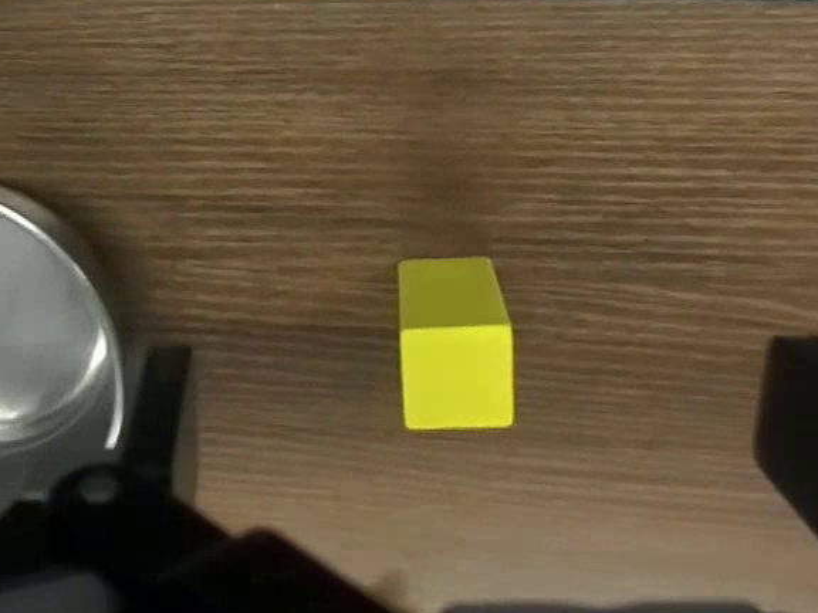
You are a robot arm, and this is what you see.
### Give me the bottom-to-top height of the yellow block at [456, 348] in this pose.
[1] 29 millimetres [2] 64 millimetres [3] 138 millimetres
2

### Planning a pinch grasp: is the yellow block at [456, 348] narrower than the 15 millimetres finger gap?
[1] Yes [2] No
2

